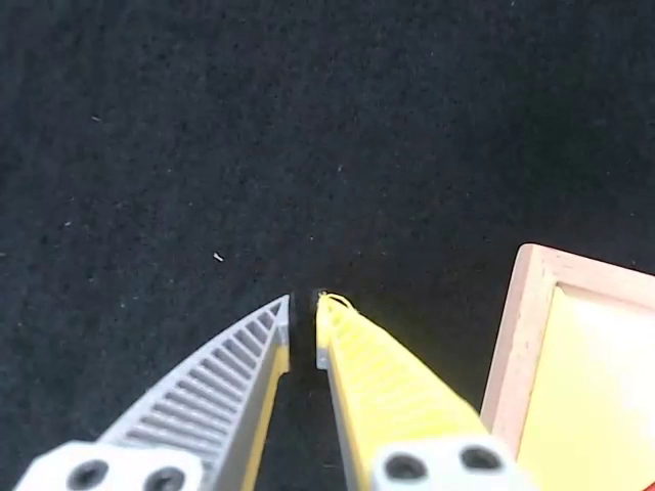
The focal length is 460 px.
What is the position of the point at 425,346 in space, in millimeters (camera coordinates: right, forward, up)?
(34, 146, -33)

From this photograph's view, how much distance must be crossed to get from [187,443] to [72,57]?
0.392ft

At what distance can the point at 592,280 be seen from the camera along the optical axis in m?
0.142

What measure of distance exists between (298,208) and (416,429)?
7.8cm

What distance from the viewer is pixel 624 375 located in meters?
0.144

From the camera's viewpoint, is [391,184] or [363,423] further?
[391,184]

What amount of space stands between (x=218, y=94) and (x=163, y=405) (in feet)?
0.308

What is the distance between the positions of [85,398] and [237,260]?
6.0 centimetres

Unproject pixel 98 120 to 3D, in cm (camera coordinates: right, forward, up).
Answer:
(-6.5, 14.0, 3.6)

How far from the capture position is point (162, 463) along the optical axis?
0.070m

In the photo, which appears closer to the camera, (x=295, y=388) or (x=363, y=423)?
(x=363, y=423)

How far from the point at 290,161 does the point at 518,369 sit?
0.093 metres

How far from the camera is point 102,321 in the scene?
0.138 meters

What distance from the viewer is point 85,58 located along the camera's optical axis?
141mm

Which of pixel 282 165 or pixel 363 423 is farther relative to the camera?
pixel 282 165

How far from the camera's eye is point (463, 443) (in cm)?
7.5

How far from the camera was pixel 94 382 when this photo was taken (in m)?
0.138

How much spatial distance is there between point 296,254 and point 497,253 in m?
0.064

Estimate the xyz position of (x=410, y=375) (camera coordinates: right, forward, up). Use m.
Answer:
(0.020, 0.098, -0.029)

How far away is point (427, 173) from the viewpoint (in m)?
0.148

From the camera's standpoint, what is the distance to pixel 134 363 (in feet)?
0.455
